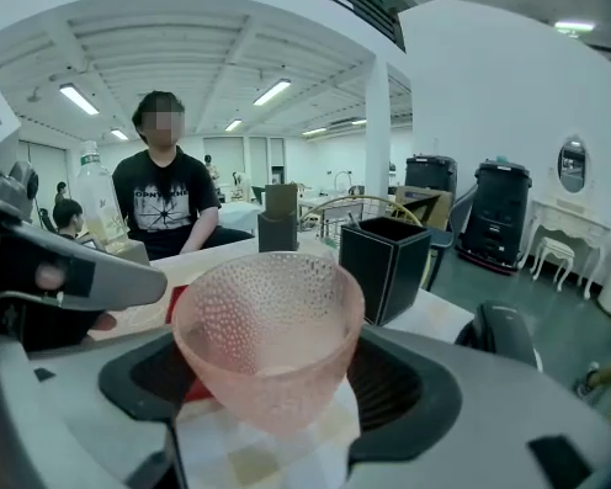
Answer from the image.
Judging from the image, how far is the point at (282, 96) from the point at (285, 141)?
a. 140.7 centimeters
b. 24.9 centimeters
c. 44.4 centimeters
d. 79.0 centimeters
a
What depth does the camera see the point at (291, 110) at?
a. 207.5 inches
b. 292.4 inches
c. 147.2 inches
c
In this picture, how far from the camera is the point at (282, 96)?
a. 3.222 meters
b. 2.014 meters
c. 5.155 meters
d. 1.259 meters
a
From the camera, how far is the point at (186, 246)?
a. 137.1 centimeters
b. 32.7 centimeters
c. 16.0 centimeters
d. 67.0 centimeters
d
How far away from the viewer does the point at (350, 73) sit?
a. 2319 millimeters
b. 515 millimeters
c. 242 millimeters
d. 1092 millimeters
a
